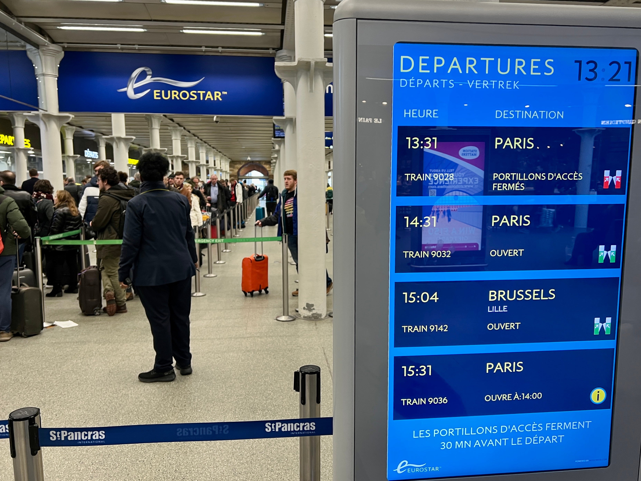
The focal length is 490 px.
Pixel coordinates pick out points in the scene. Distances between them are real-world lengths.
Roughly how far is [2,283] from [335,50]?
5.28 m

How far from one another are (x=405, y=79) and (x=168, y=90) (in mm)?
8062

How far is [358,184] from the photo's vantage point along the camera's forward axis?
1510 millimetres

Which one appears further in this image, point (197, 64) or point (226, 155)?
point (226, 155)

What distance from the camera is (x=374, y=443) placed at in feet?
5.46

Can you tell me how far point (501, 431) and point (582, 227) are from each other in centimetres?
75

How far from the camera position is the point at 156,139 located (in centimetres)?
1894

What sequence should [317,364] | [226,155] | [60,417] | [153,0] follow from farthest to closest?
[226,155] → [153,0] → [317,364] → [60,417]

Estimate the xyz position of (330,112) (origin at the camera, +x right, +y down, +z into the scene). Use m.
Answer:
(0.19, -2.50, 9.55)

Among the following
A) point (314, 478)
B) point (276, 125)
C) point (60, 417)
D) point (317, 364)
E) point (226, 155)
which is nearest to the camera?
point (314, 478)

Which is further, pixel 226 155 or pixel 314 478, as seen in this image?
pixel 226 155

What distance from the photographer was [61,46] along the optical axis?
923cm

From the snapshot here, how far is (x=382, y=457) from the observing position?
1676 millimetres

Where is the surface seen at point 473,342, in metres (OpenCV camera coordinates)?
(0.52, 0.35, 1.67)

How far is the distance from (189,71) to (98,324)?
484 cm

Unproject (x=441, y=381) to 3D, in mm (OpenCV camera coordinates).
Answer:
(413, 483, 1682)

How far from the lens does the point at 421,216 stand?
1.56m

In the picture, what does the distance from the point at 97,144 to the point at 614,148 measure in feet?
119

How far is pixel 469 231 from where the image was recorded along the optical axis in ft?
5.21

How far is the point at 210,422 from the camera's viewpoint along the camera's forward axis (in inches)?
81.4

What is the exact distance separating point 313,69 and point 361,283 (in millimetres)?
4958

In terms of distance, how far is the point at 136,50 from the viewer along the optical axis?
10914 mm
